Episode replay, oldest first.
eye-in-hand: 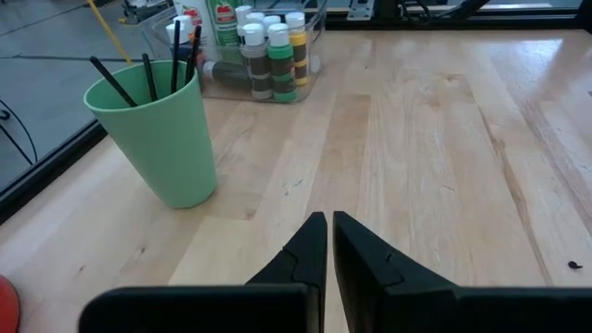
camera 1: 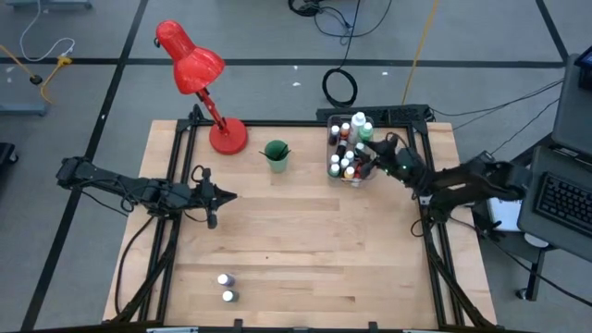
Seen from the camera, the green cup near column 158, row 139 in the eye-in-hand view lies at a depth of 22.7 centimetres.
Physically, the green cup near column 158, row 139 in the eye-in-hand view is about 12.3 centimetres in length.
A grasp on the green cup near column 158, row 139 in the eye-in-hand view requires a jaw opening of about 7.3 centimetres.
